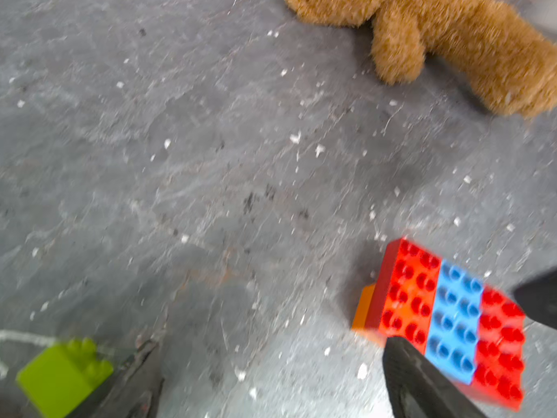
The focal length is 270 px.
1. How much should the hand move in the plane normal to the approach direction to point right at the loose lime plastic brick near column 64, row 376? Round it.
11cm left and 5cm down
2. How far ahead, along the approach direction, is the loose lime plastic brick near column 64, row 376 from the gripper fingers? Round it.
about 2cm
